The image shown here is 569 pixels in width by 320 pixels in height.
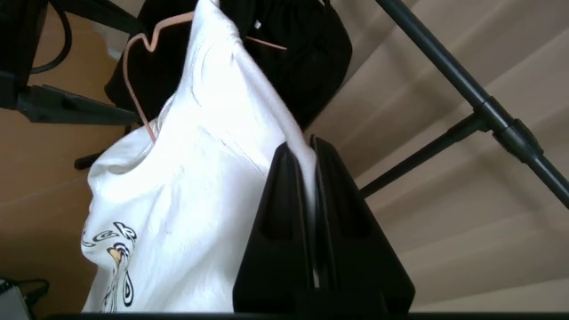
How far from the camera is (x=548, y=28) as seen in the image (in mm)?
430

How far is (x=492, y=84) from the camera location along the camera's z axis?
19.94 inches

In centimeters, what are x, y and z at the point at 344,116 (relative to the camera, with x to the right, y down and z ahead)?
(17.2, -12.9, 80.4)

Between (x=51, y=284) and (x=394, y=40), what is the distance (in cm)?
127.4

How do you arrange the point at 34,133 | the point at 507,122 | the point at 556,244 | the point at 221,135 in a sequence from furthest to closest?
the point at 34,133 → the point at 556,244 → the point at 507,122 → the point at 221,135

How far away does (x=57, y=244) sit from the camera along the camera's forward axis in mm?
1019

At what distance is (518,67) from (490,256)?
0.421 metres

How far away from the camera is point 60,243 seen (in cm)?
102.5

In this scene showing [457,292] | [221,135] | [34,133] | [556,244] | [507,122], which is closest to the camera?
[221,135]

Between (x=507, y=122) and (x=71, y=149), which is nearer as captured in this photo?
(x=507, y=122)

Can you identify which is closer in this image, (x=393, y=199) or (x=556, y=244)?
(x=556, y=244)

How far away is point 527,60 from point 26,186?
1.507 metres

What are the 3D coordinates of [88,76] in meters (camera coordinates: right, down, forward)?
(-0.777, -0.339, 1.122)

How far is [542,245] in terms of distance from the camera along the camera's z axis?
55.0 centimetres

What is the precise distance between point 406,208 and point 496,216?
208 millimetres

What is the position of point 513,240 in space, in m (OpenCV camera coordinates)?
(0.482, 0.165, 0.591)

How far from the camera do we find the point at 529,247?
571 millimetres

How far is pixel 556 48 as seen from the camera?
0.432m

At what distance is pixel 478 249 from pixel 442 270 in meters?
0.140

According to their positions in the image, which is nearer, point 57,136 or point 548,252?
point 548,252

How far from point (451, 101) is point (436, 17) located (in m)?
0.165

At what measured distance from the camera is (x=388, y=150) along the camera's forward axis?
29.16 inches

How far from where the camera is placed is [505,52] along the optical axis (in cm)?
47.8
